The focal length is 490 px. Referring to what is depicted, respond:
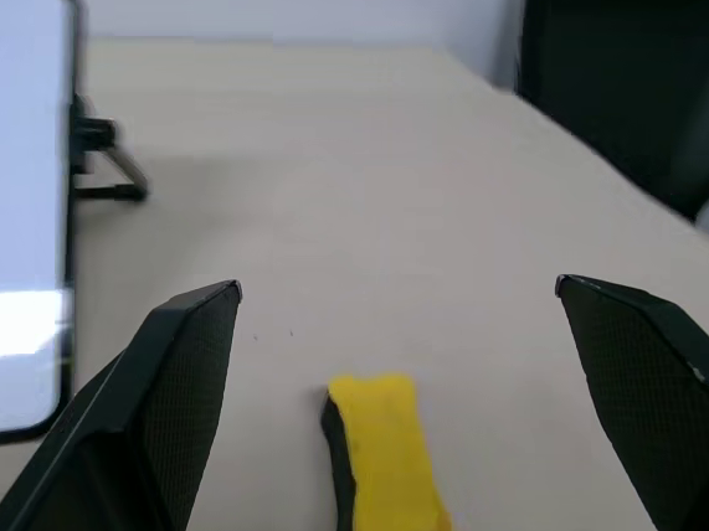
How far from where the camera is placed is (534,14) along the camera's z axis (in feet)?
2.567

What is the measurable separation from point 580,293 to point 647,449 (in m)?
0.031

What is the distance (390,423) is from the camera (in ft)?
0.635

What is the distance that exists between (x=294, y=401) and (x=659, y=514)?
168 millimetres

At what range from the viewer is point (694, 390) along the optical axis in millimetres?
65

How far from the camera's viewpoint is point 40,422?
0.179 m

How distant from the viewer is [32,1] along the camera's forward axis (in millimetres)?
216

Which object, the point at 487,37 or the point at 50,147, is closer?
the point at 50,147

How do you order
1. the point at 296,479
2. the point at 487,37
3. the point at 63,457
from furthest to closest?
1. the point at 487,37
2. the point at 296,479
3. the point at 63,457

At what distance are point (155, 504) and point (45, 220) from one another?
0.583 feet

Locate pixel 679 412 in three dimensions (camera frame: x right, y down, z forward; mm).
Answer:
(45, 20, 68)

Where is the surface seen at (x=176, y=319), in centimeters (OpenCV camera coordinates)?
(-2.7, 0.8, 7.4)

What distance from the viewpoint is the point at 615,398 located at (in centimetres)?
8.4

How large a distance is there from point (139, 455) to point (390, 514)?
128 mm

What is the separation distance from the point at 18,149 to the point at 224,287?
0.165 meters

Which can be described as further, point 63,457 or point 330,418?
point 330,418

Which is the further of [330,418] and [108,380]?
[330,418]

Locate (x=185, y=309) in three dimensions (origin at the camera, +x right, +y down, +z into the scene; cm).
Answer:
(-2.7, 0.7, 7.7)

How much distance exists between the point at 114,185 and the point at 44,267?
4.71 inches

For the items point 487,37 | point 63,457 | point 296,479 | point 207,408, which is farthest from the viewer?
point 487,37

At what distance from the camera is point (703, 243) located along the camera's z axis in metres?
0.355

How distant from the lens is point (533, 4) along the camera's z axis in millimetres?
776

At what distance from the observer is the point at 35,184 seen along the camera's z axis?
0.662ft
